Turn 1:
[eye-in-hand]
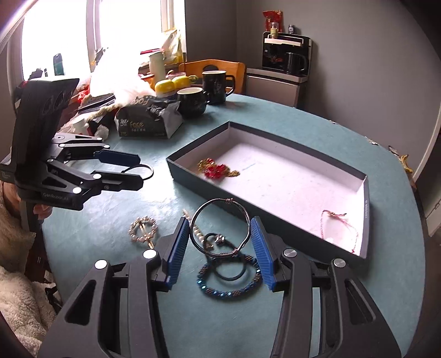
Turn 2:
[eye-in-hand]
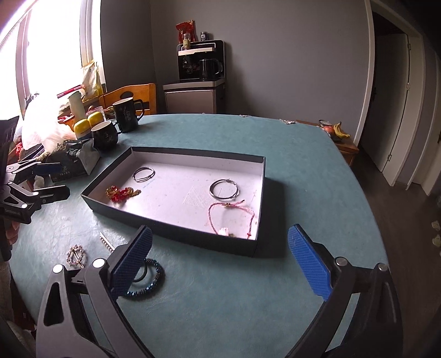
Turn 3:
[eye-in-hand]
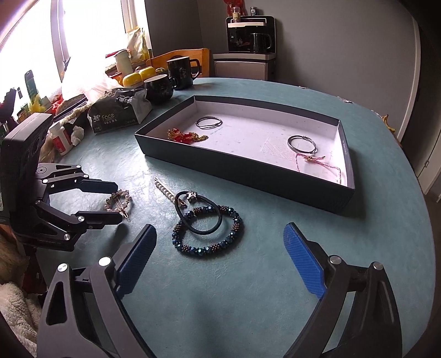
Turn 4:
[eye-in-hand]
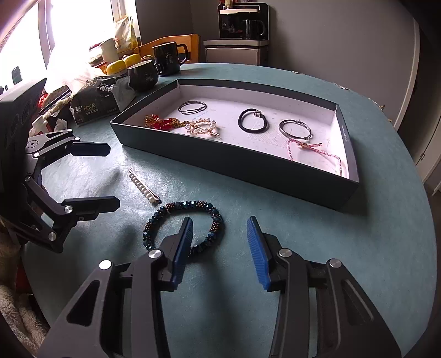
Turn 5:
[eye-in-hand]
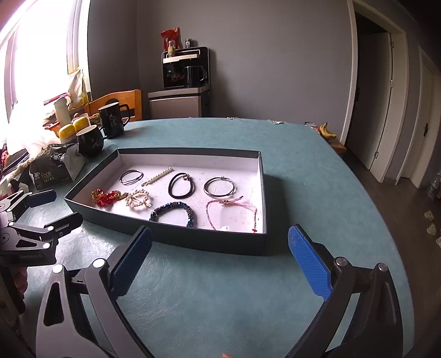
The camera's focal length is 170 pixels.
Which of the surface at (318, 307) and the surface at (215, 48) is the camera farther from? The surface at (215, 48).
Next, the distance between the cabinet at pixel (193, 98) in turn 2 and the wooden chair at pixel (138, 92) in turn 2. Around 0.441 m.
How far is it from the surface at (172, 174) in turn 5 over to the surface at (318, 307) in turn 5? Around 0.295 m.
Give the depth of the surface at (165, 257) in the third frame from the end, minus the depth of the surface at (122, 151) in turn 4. -0.072 m.
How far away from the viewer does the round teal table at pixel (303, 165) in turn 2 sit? Around 0.338 m.
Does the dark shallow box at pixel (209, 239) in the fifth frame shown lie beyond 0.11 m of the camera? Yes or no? Yes.
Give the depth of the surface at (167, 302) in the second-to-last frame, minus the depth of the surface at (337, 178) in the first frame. -0.155 m.
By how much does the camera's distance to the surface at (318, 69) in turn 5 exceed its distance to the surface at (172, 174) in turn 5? Around 0.716 m.
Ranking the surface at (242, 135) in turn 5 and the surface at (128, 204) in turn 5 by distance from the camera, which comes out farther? The surface at (242, 135) in turn 5.
